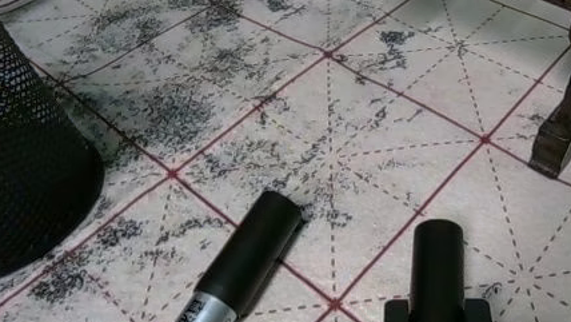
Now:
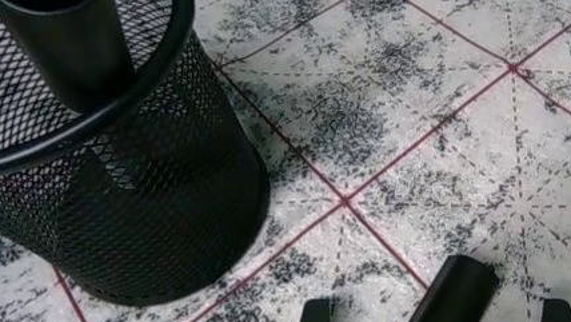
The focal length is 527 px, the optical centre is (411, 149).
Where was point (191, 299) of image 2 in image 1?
[18, 274]
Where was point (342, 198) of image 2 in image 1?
[169, 171]
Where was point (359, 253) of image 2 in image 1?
[183, 213]
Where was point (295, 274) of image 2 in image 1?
[122, 238]
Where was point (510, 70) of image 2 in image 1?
[325, 56]
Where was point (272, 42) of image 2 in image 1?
[115, 59]
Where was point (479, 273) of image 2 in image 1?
[280, 203]
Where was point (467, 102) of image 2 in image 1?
[286, 84]
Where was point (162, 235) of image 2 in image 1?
out of view
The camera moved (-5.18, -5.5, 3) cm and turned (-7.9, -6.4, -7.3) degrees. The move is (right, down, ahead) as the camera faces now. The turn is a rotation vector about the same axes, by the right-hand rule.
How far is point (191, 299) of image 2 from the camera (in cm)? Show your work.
In image 1: (18, 274)
Lens distortion: small
With the camera's turn undone = (18, 274) rotated by (7.9, 6.4, 7.3) degrees = (101, 151)
Disparity in y = 151 − 299 = -148 px
Pixels from centre = 151 − 149 = 2 px
Depth = (focal length × move down − pixels from centre × move ahead) / disparity = (527 × (-5.5) − 2 × 3) / (-148) = (-2898.5 − 6) / (-148) = -2904.5 / (-148) = 19.6 cm
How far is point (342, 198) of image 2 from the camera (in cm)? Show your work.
In image 1: (169, 171)
Lens distortion: small
With the camera's turn undone = (169, 171) rotated by (7.9, 6.4, 7.3) degrees = (239, 73)
Disparity in y = 73 − 198 = -125 px
Pixels from centre = 73 − 149 = -76 px
Depth = (focal length × move down − pixels from centre × move ahead) / disparity = (527 × (-5.5) − (-76) × 3) / (-125) = (-2898.5 − (-228)) / (-125) = -2670.5 / (-125) = 21.4 cm
